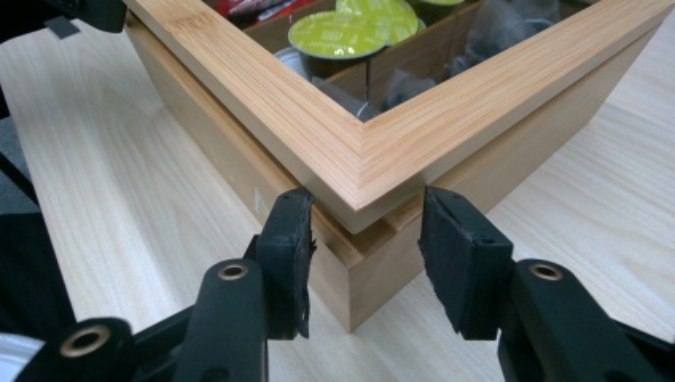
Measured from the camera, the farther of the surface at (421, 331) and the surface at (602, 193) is the surface at (602, 193).
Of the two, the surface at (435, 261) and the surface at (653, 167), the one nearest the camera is the surface at (435, 261).
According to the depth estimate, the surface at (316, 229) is 4 inches from the camera.
